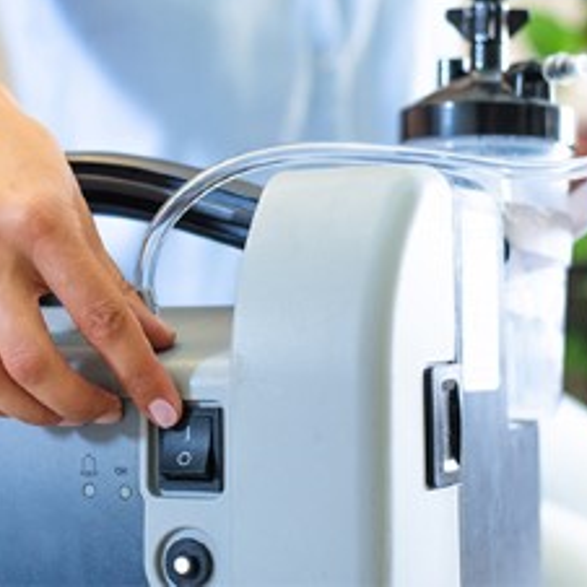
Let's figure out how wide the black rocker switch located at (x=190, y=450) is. It measures about 2.3 centimeters.
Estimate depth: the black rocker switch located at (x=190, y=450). Maybe 88.3 centimeters.
